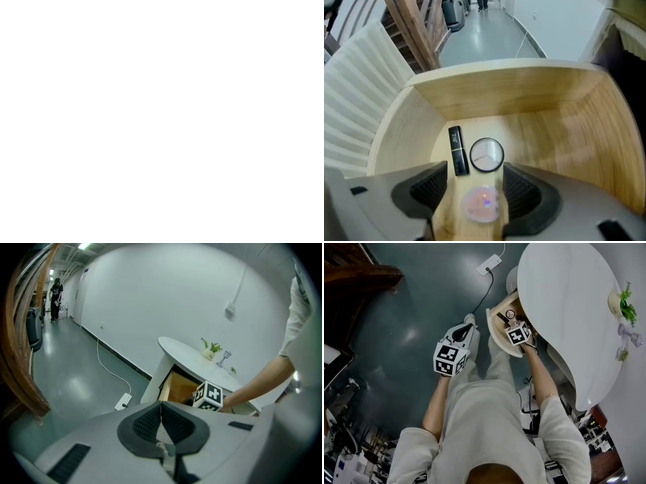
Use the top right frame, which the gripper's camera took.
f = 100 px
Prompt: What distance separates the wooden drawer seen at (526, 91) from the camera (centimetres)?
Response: 11.7 cm

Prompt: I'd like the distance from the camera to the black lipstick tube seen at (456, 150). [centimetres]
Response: 14.6 cm

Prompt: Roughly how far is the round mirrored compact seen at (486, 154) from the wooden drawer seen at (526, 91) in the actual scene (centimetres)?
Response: 10.4 cm

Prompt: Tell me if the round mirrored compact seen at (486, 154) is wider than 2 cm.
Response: Yes

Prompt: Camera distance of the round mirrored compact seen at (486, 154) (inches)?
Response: 5.5 in

